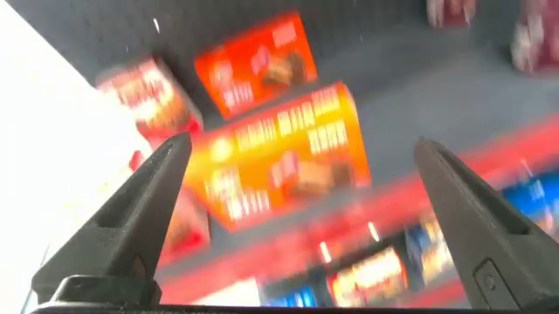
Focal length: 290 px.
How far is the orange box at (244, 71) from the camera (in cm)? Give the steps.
True size ≈ 16.1 cm
Endpoints: (206, 89), (307, 43)
Size in the image = √((307 − 206)² + (89 − 43)²) = 111 px
Distance = focal length × true size / size in the image = 290 × 16.1 / 111 = 42.1 cm
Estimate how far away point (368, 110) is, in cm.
36.5
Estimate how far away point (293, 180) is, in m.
0.253
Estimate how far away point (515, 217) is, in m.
0.070
